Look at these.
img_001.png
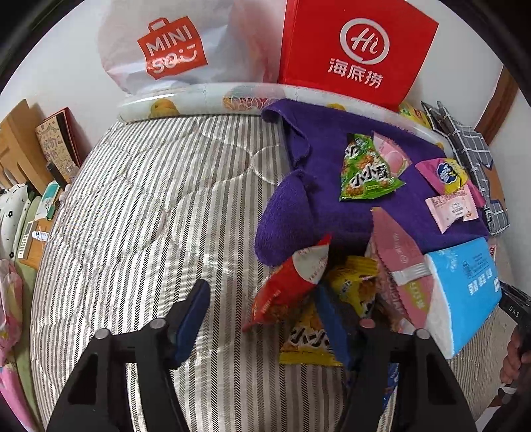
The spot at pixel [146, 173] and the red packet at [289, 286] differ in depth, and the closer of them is the red packet at [289, 286].
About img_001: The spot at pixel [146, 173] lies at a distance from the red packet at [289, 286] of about 0.19 meters.
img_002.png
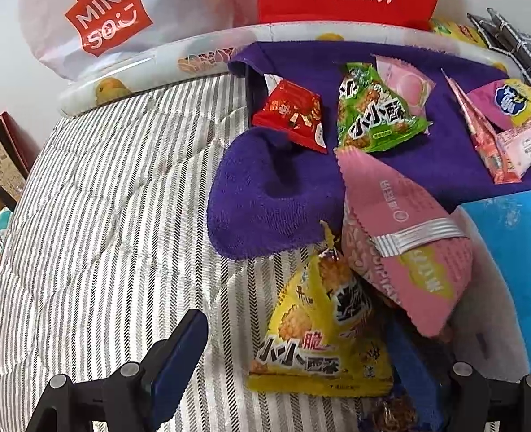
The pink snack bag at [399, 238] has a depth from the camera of 0.09 meters.
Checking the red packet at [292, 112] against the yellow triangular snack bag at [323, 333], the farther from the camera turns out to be the red packet.
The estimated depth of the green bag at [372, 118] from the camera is 0.16 meters.
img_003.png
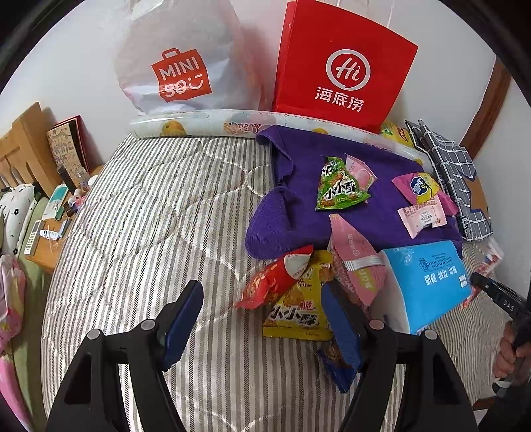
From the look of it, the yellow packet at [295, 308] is 0.16 meters from the camera.
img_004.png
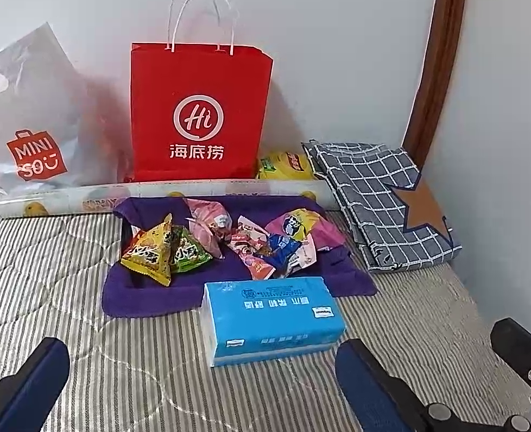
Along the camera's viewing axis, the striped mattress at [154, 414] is 0.28 meters out.
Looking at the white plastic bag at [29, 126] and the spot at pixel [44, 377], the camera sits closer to the spot at pixel [44, 377].
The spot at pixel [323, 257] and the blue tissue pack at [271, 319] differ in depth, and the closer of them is the blue tissue pack at [271, 319].
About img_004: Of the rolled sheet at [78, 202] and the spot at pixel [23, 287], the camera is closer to the spot at pixel [23, 287].
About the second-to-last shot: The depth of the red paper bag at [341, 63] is 0.24 meters.
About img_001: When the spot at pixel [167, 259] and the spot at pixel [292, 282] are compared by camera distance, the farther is the spot at pixel [167, 259].
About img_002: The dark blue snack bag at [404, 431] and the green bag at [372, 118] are 0.18 meters apart.
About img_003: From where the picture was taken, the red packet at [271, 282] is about 0.15 meters away.
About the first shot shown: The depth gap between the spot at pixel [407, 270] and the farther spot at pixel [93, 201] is 0.07 meters.
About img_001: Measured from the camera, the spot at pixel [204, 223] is 0.17 meters away.
